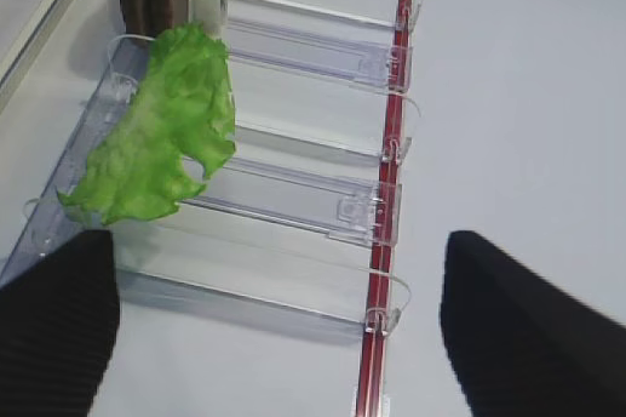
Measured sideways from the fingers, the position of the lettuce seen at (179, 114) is 2 in to the left.
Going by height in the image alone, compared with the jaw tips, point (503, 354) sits lower.
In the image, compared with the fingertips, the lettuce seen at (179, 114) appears higher.
